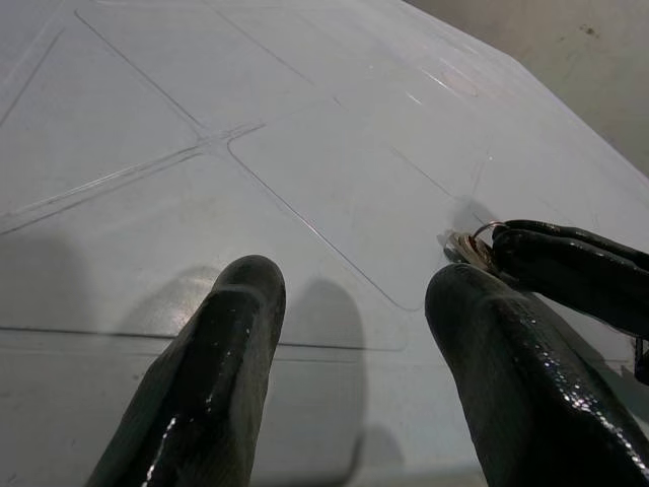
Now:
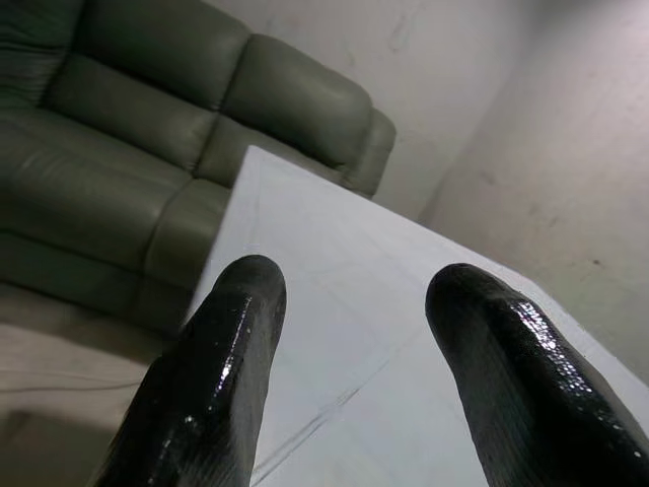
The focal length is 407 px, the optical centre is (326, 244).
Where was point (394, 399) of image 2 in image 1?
[320, 141]
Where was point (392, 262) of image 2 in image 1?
[340, 17]
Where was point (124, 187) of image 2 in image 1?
out of view
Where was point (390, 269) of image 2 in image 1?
[336, 23]
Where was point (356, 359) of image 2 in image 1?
[266, 97]
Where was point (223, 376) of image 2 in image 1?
on the gripper
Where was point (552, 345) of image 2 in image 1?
on the gripper
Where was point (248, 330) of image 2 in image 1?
on the gripper
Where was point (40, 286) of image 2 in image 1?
out of view
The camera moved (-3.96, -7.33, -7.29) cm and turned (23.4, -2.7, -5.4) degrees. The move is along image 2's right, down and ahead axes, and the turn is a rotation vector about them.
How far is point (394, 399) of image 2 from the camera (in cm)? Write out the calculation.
Same point in image 1: (320, 141)
Lens distortion: small
With the camera's turn undone = (320, 141) rotated by (-23.4, 2.7, 5.4) degrees = (341, 310)
Parallax in y = 310 - 399 = -89 px
Pixels from centre = 310 - 244 = 66 px
Depth = (focal length * move down - pixels from centre * move ahead) / parallax = (407 * (-7.33) - 66 * (-7.29)) / (-89) = (-2983.31 - (-481.14)) / (-89) = -2502.17 / (-89) = 28.1 cm
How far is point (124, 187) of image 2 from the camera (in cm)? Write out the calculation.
Same point in image 1: out of view, so can't triangulate
Depth: about 89.8 cm
